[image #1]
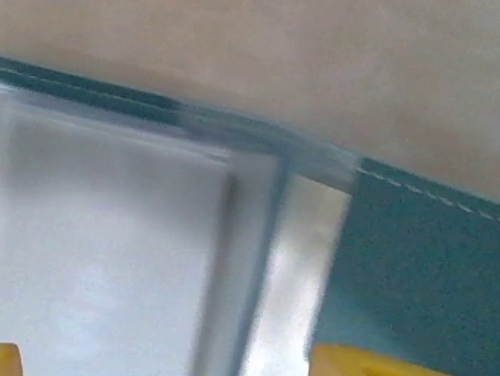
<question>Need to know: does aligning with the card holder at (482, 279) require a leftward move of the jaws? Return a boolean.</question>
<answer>False</answer>
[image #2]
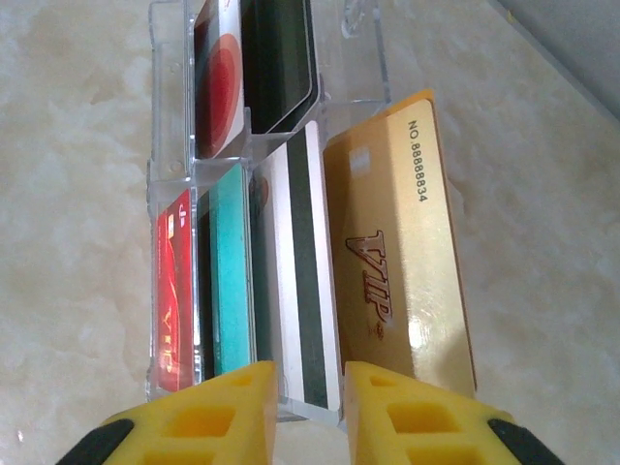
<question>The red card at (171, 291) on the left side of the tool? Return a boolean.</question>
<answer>True</answer>
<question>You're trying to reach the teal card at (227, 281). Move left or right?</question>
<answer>Left</answer>
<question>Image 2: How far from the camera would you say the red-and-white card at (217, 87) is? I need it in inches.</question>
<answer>Approximately 6.5in</answer>
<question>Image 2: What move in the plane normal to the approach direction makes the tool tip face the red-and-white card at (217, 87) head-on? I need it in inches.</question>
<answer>1.6in to the left, 2.3in up</answer>
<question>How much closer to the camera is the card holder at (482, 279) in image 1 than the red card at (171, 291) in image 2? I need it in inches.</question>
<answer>2.0in</answer>
